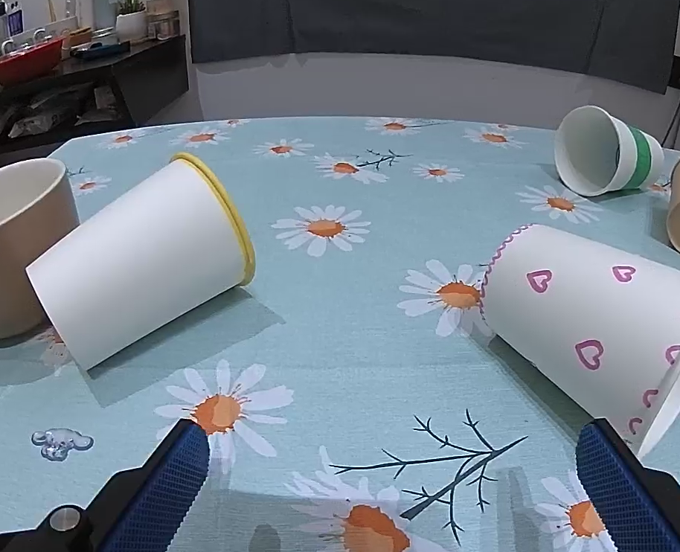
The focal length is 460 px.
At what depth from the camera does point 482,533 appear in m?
0.127

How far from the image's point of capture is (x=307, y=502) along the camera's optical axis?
139 millimetres

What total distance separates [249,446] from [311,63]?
0.943m

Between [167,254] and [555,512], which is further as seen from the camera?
[167,254]

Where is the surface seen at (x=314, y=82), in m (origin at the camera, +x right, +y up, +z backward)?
(-0.064, 0.432, -0.960)

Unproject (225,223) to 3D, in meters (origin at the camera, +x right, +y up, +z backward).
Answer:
(-0.048, 0.022, -0.189)

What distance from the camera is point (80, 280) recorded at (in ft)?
0.539

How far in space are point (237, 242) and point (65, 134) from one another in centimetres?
79.7

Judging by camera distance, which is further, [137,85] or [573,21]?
[573,21]

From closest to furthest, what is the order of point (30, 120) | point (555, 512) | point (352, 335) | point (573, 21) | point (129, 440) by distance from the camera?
1. point (555, 512)
2. point (129, 440)
3. point (352, 335)
4. point (30, 120)
5. point (573, 21)

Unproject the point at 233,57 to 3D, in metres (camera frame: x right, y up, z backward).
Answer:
(-0.249, 0.490, -0.932)

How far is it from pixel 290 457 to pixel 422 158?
0.989 feet

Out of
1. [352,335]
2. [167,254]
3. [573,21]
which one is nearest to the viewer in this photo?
[167,254]

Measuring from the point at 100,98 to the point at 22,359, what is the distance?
786mm

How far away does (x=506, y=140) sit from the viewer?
44.7cm

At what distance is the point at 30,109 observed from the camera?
72.9 centimetres

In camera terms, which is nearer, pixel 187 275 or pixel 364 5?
pixel 187 275

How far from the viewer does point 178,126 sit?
49.2cm

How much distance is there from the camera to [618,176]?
30.6cm

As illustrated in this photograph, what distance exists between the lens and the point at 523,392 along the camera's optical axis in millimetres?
176

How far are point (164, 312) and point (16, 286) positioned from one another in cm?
8.1

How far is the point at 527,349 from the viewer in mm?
167

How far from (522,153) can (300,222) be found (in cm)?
25.4
